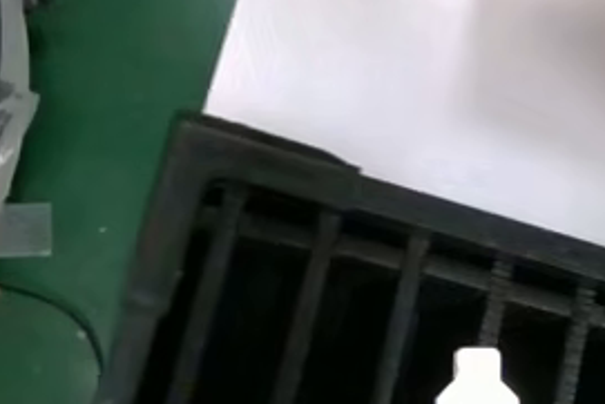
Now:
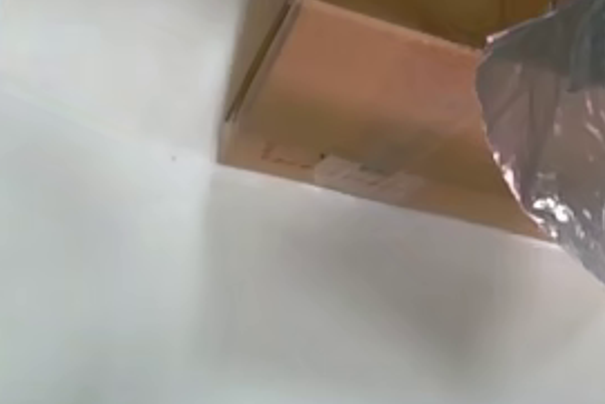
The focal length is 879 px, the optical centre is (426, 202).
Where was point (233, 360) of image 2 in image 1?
[489, 118]
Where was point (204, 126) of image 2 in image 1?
out of view
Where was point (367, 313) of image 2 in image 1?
out of view
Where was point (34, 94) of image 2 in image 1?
out of view
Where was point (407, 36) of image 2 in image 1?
out of view
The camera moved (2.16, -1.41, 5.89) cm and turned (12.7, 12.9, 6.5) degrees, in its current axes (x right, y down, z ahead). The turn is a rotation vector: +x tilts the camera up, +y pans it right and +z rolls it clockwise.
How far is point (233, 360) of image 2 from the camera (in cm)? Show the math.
Same point in image 1: (489, 118)
Lens distortion: small
With the camera's turn undone = (489, 118) rotated by (-12.7, -12.9, -6.5) degrees = (291, 319)
Parallax in x = 291 - 233 = 58 px
Pixels from centre = 291 - 426 = -135 px
Depth = (focal length * move right - pixels from centre * move ahead) / parallax = (879 * 2.16 - (-135) * 5.89) / 58 = (1898.64 - (-795.15)) / 58 = 2693.79 / 58 = 46.4 cm
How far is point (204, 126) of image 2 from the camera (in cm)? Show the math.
Same point in image 1: out of view, so can't triangulate
Estimated depth ≈ 50.8 cm
